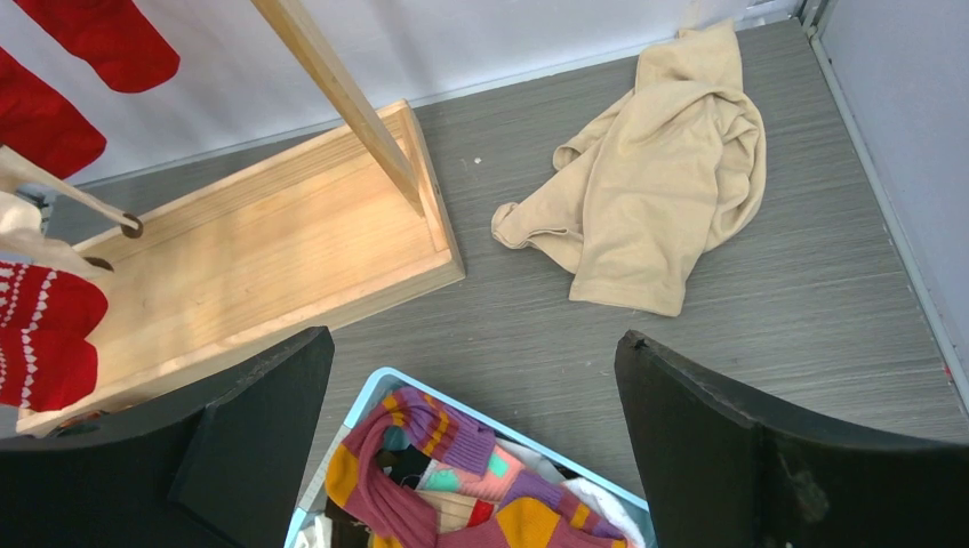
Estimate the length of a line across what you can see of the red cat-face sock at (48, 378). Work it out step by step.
Real size ≈ 7.5 cm
Endpoints: (48, 331), (48, 410)
Size in pixels = 410 - 331 = 79 px
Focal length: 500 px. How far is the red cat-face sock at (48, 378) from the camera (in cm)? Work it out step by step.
Depth = focal length · real size / size in pixels = 500 · 7.5 / 79 = 47.5 cm
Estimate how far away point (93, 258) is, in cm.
67.9
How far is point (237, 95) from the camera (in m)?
0.664
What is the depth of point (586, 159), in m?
0.547
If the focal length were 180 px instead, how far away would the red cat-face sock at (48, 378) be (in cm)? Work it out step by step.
Depth = focal length · real size / size in pixels = 180 · 7.5 / 79 = 17.1 cm
